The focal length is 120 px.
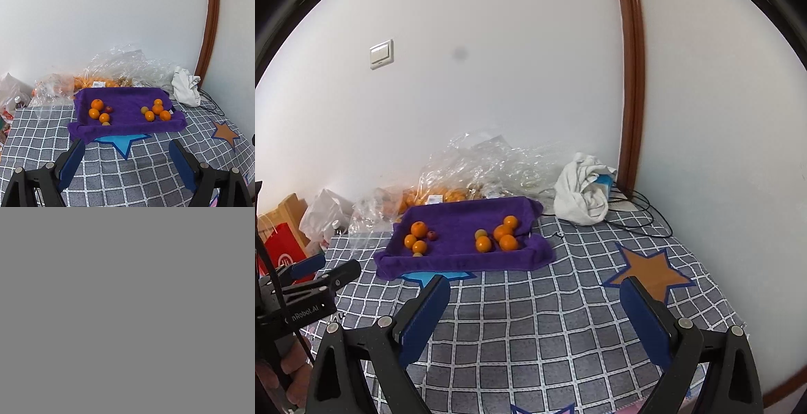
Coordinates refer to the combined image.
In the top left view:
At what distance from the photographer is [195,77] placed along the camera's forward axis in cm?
50.1

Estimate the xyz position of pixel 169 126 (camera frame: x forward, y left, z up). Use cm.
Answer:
(36.6, -13.1, -7.3)

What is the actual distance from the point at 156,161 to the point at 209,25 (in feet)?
2.63

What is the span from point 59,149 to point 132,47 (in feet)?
1.76

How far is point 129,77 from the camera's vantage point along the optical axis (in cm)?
56.0

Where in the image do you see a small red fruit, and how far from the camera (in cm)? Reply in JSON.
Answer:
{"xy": [108, 110], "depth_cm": 40.4}

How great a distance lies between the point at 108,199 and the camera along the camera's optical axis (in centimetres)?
19.2

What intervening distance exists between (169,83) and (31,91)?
2.545 feet

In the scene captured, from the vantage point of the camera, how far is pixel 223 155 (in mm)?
284

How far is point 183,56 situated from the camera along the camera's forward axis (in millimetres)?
652

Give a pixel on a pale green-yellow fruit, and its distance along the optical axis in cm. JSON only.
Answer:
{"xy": [144, 110], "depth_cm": 41.3}

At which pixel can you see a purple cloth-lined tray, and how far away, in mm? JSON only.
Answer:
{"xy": [129, 128], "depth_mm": 335}

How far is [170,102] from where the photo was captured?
0.45 m

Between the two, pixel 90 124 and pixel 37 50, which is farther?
pixel 37 50

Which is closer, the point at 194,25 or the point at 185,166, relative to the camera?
the point at 185,166

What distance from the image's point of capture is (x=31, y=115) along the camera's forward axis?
0.34 m

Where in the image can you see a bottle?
(18,102)

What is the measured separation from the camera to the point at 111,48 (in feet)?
1.78

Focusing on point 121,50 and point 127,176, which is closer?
point 127,176

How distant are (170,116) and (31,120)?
0.49 meters

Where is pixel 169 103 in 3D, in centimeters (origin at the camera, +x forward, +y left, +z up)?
(45.0, -16.3, 0.0)
